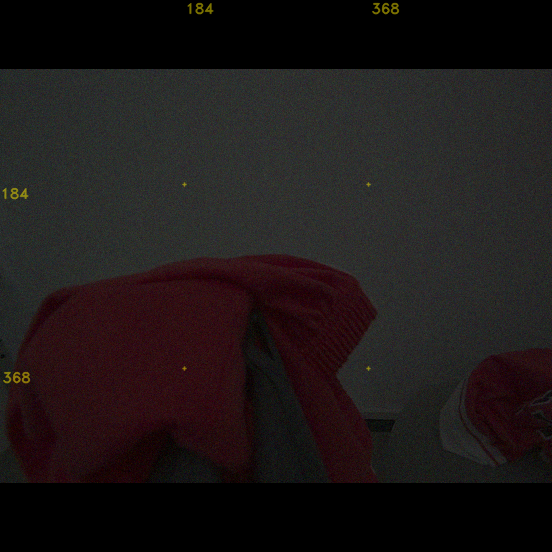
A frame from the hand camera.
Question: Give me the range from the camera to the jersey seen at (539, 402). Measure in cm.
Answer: In this image, the depth of the jersey seen at (539, 402) is roughly 24.5 cm.

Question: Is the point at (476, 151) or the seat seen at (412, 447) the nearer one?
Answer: In the depth comparison of the point at (476, 151) and the seat seen at (412, 447), the closer one is the seat seen at (412, 447).

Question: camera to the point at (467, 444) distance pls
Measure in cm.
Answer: The depth of the point at (467, 444) is 30.5 cm.

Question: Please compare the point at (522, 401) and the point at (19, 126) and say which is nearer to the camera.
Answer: Comparing how far the point at (522, 401) and the point at (19, 126) are from the camera, the nearer is the point at (522, 401).

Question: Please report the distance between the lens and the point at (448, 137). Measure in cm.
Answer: From where the picture was taken, the point at (448, 137) is about 52.8 cm away.

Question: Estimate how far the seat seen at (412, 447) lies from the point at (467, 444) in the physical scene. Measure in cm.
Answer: The Euclidean distance from the point at (467, 444) to the seat seen at (412, 447) measures 8.3 cm.

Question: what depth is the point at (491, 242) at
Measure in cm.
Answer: Measured from the camera, the point at (491, 242) is 56.7 cm away.

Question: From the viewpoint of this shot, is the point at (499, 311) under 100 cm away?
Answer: Yep

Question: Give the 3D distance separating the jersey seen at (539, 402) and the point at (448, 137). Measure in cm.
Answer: A straight line from the jersey seen at (539, 402) to the point at (448, 137) would be 45.3 cm long.

